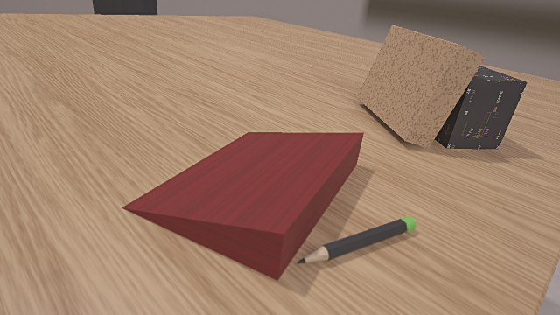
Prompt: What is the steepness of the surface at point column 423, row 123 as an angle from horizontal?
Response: around 90 degrees

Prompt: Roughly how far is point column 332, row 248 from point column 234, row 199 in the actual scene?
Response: around 2.5 in

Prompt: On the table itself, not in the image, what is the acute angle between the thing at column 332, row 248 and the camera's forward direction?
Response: around 58 degrees

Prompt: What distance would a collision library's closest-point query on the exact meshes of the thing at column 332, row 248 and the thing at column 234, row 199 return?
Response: around 0.2 in

